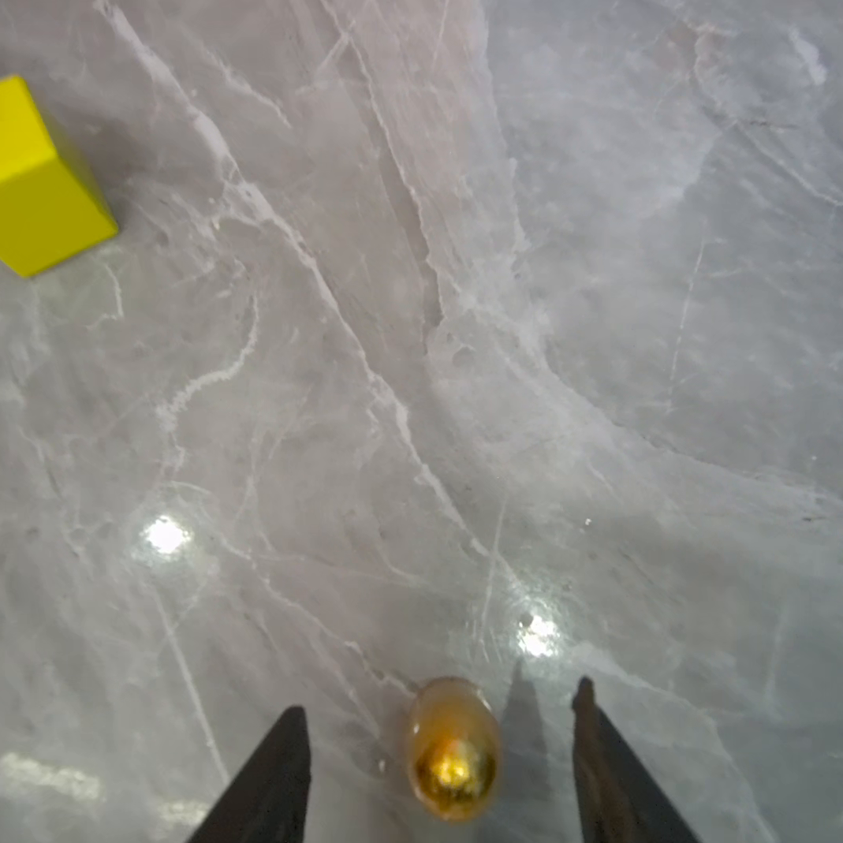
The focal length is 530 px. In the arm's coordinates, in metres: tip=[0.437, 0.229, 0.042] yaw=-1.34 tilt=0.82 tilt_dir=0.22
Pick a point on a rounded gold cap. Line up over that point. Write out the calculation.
Rounded gold cap: pixel (451, 749)
Going straight down, the gripper lands at: (446, 735)
Error right in the picture ~ 0.001 m
Error up in the picture ~ -0.001 m
Picture right, in the arm's axes = (cos(yaw), sin(yaw)) = (cos(-1.34), sin(-1.34)) = (0.229, -0.973)
Picture up, in the arm's axes = (-sin(yaw), cos(yaw)) = (0.973, 0.229)
Move = error right * picture right + error up * picture up = 0.001 * (0.229, -0.973) + (-0.001) * (0.973, 0.229) = (-0.001, -0.001) m
New position = tip + move = (0.437, 0.229) + (-0.001, -0.001) = (0.436, 0.228) m
Distance to move = sqrt((-0.001)**2 + (-0.001)**2) = 0.001 m
Lined up before the move (within 0.02 m)? 0.001 < 0.02, so yes
